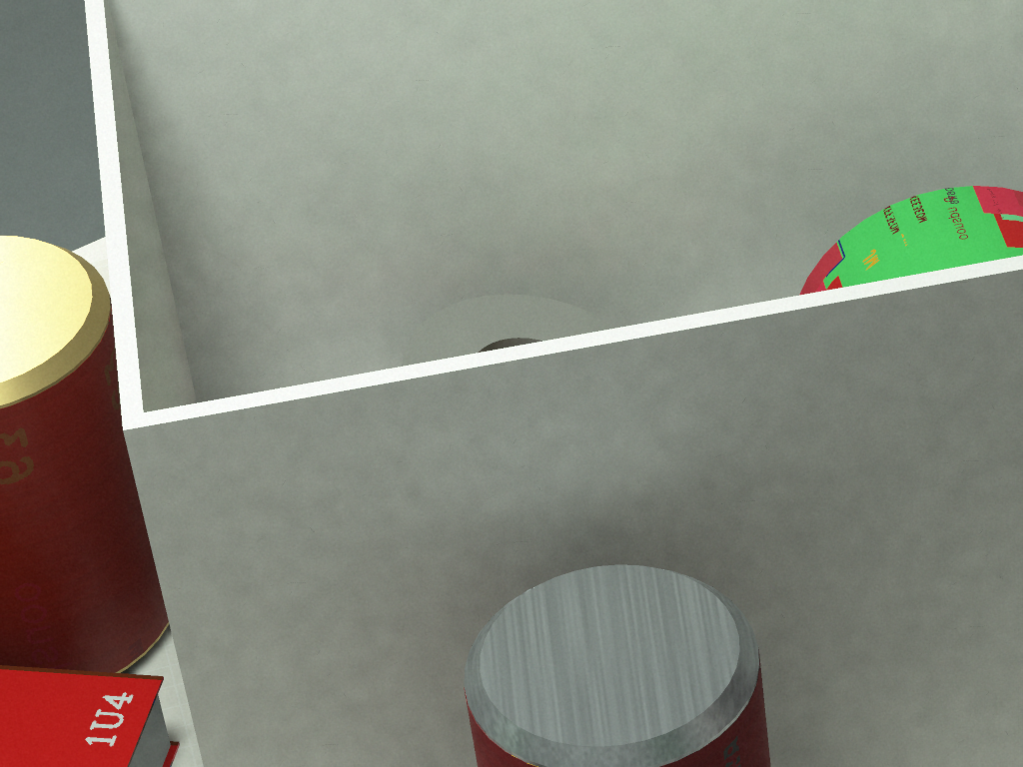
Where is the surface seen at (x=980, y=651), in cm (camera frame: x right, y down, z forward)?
(11.5, 6.6, 89.5)

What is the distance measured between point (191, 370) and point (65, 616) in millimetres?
104

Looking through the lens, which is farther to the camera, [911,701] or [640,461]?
[911,701]

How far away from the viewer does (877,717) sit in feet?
2.965

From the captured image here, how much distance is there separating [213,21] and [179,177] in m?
0.051

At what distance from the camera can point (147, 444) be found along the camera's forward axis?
819mm

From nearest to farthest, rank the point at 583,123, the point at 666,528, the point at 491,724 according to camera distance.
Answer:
1. the point at 491,724
2. the point at 666,528
3. the point at 583,123

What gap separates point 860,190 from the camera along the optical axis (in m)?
1.048

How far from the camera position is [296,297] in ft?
3.423

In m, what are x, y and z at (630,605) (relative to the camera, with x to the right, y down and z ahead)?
(0.027, 0.050, 0.822)

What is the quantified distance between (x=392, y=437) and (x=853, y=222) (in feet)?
0.873

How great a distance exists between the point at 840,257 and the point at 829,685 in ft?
0.451

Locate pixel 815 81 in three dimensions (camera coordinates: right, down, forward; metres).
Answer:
(0.085, -0.084, 1.022)

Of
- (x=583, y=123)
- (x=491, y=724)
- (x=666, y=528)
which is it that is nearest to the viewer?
(x=491, y=724)

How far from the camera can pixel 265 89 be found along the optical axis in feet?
3.275

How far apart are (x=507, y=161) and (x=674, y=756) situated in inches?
10.91

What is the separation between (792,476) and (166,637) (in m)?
0.234

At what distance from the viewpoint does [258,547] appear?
0.842 m

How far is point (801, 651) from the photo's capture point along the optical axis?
34.90 inches

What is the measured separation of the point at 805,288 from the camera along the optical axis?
990 mm

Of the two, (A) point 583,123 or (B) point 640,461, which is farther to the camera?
(A) point 583,123

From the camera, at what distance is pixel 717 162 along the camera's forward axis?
103.5cm
